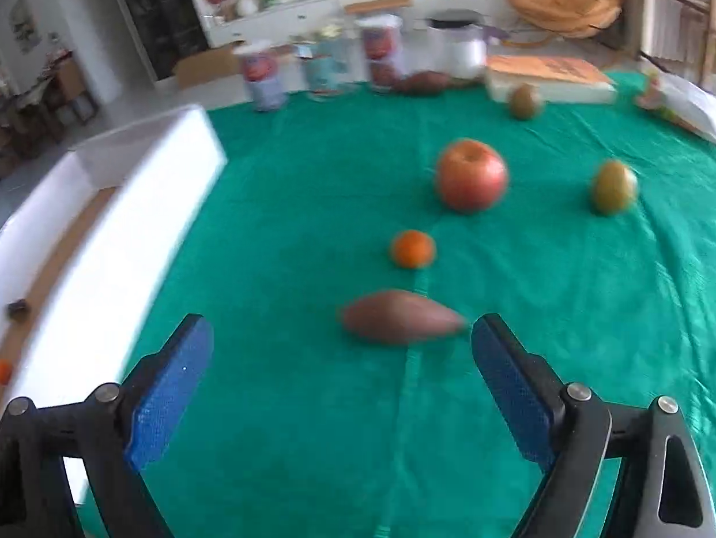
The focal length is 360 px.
**Question:** Let me know the length of the sweet potato at pixel (402, 316). Reply in plain English.
**Answer:** 3.5 in or so.

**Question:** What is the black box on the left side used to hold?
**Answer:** The box on the left is white, not black, and I can't tell what it is meant to hold.

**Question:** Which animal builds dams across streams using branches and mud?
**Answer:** Beavers build dams out of branches and mud.

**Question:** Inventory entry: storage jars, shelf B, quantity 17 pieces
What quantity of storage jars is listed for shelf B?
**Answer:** 17 pieces

**Question:** Guess how far the sweet potato at pixel (402, 316) is from the lens. Reply in plain English.
**Answer:** Estimated at 9.1 in.

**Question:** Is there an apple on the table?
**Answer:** Yes, there is.

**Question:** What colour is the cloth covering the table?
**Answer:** The cloth is green.

